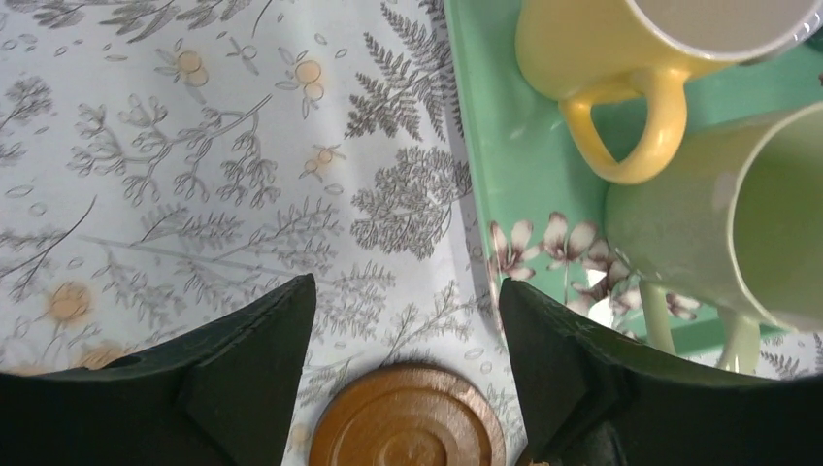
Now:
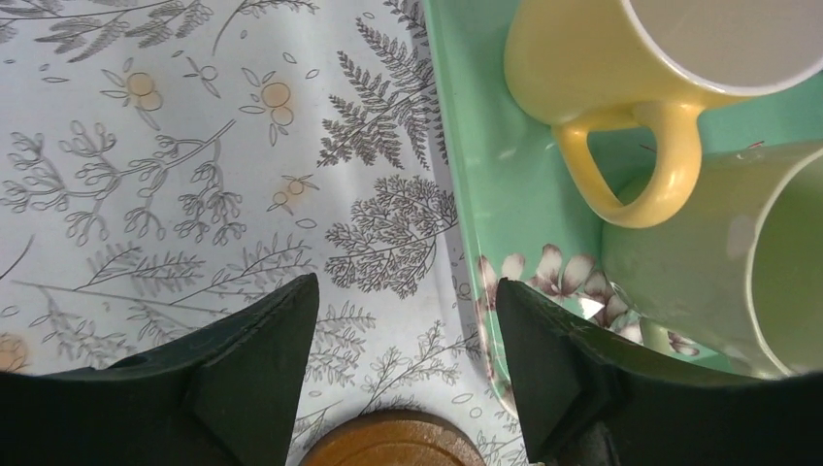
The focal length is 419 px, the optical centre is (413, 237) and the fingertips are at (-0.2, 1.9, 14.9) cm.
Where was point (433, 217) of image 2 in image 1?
[449, 186]
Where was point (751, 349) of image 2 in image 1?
[736, 295]
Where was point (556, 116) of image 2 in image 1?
[561, 90]
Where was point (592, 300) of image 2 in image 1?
[595, 266]
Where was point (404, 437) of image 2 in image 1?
[420, 386]
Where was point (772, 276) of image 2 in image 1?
[760, 237]
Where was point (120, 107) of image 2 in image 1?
[171, 82]
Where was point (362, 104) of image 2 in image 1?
[385, 81]
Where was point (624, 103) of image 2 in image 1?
[619, 72]
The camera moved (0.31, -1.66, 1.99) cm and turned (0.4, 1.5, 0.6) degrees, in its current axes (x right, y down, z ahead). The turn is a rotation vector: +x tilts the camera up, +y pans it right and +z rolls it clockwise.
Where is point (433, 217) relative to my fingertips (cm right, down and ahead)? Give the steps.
Same point in image 1: (449, 186)
Lens distortion: small
Corrected for the turn = (449, 186) rotated by (-0.4, -1.5, -0.6) degrees = (437, 189)
Parallax in y = 189 − 217 = -28 px
Pixels from centre = 189 − 237 = -48 px
Depth = (focal length × move down − pixels from centre × move ahead) ÷ parallax = (419 × (-1.66) − (-48) × 1.99) ÷ (-28) = (-695.54 − (-95.52)) ÷ (-28) = -600.02 ÷ (-28) = 21.4 cm
Right of the camera = (x − centre x) × depth ÷ focal length = (433 − 413) × 21.4 ÷ 419 = 1.0 cm
Down from the camera = (y − centre y) × depth ÷ focal length = (217 − 237) × 21.4 ÷ 419 = -1.0 cm
From the fingertips = (right, down, depth) − fingertips = (1.0, -1.0, 21.4) − (-0.2, 1.9, 14.9) = (1.2, -2.9, 6.5) cm
Between the fingers? no
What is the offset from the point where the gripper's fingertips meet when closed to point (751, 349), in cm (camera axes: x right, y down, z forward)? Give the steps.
Same point in image 1: (736, 295)
Lens distortion: small
Corrected for the turn = (736, 295) rotated by (-0.4, -1.5, -0.6) degrees = (720, 294)
Parallax in y = 294 − 349 = -55 px
Pixels from centre = 294 − 237 = 57 px
Depth = (focal length × move down − pixels from centre × move ahead) ÷ parallax = (419 × (-1.66) − 57 × 1.99) ÷ (-55) = (-695.54 − 113.43) ÷ (-55) = -808.97 ÷ (-55) = 14.7 cm
Right of the camera ≈ 12.1 cm
Down from the camera ≈ 4.0 cm
From the fingertips = (right, down, depth) − fingertips = (12.1, 4.0, 14.7) − (-0.2, 1.9, 14.9) = (12.3, 2.1, -0.2) cm
Between the fingers? no
